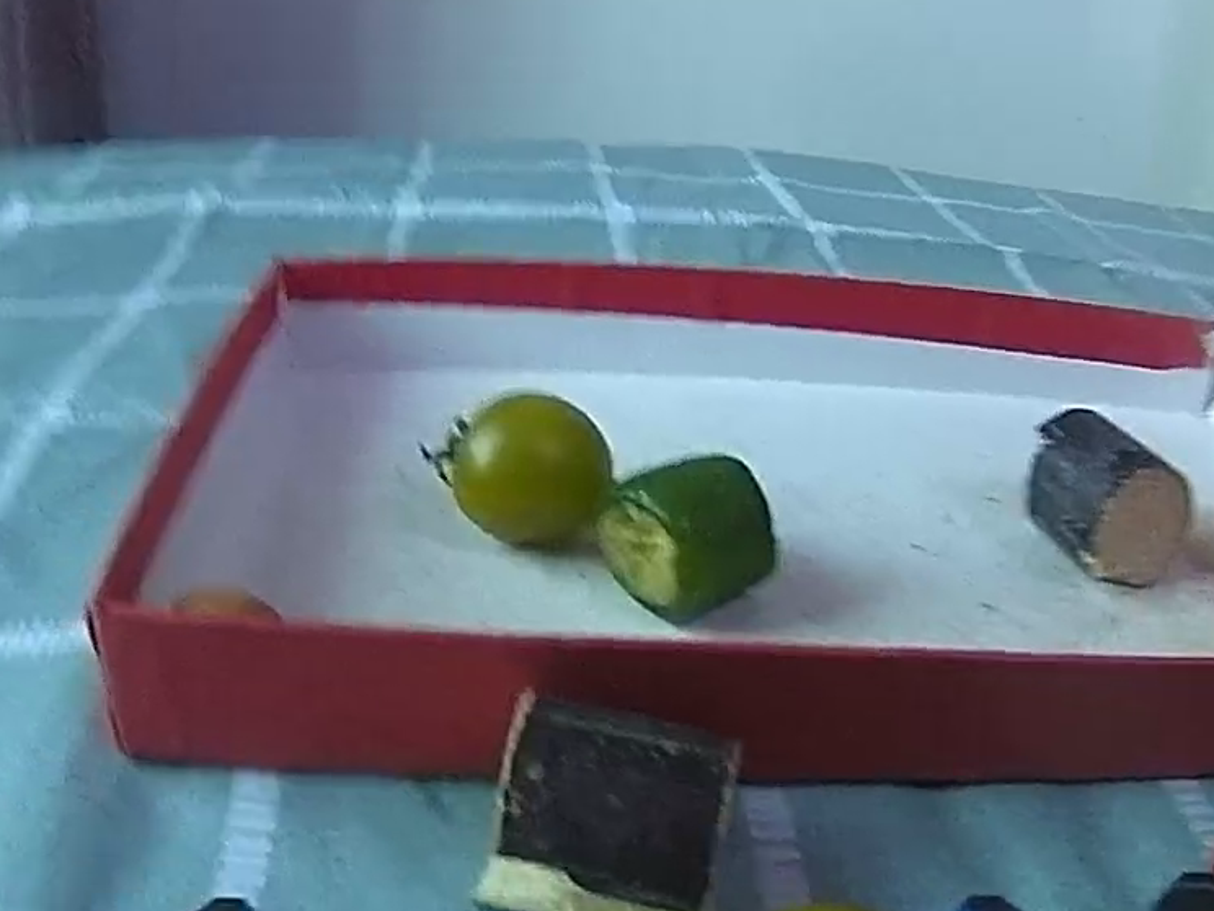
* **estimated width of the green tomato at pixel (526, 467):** 0.036 m
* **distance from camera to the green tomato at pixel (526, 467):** 0.263 m
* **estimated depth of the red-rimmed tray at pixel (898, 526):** 0.303 m
